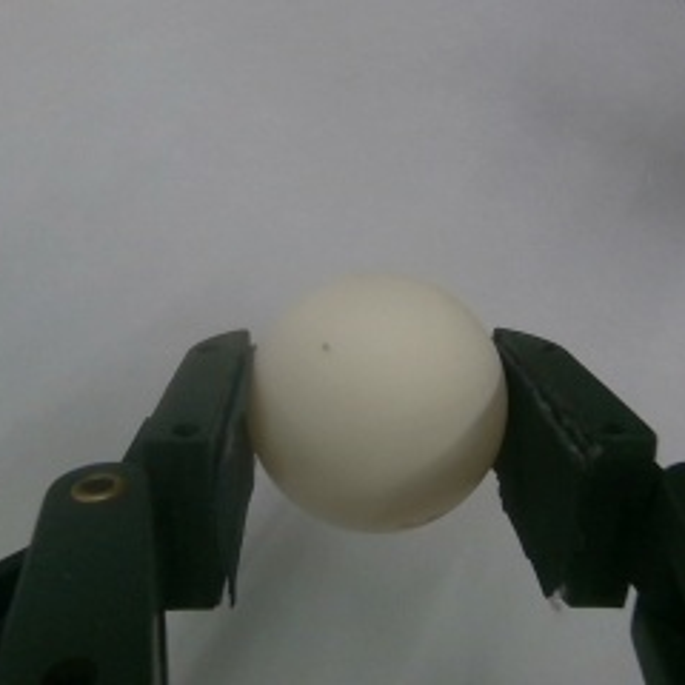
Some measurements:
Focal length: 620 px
the white ball located at 381,398 measured width (cm) = 3.3
